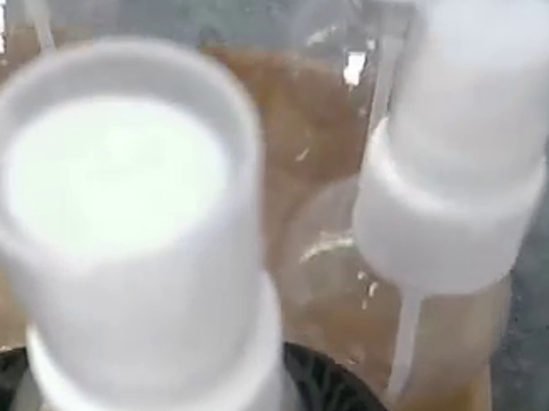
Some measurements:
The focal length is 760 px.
### Where along the depth axis is the surface at 37,4, counting from the camera? [inches]
Approx. 5.6 in

### Which is farther out, the surface at 303,391 or the surface at 526,356?
The surface at 526,356

### Along the viewing direction, how far away is the surface at 425,214? [inches]
Approx. 4.3 in

### whether the surface at 482,234 is farther from the viewer than the surface at 512,376
True or false?
False

### Depth to the surface at 495,374, please. [inches]
Approx. 8.9 in

### What is the direct line distance between the surface at 37,4 and the surface at 303,391? [inches]
Approx. 3.5 in

